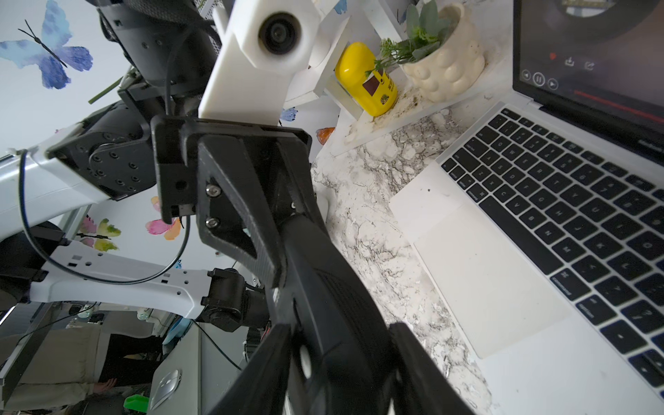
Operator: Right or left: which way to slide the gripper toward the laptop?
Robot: right
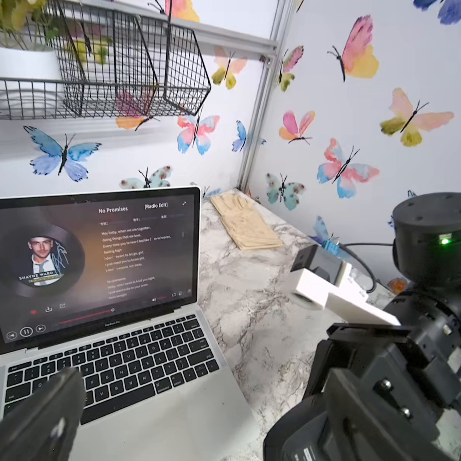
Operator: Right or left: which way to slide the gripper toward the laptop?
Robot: left
